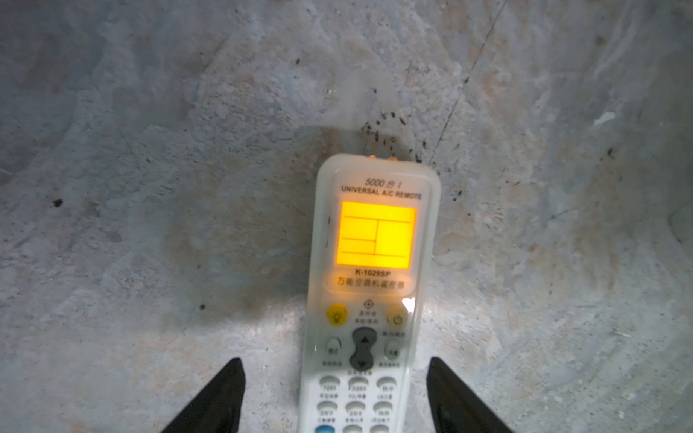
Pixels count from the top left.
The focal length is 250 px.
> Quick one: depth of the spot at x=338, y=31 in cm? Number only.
10.8
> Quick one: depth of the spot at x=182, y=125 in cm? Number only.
10.4
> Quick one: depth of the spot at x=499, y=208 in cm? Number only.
12.9
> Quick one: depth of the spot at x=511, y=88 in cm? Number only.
12.2
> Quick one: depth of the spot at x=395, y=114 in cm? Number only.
11.6
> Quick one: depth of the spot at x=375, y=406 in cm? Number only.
11.6
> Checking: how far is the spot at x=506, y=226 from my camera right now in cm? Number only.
13.1
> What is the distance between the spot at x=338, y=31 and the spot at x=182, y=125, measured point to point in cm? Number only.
7.5
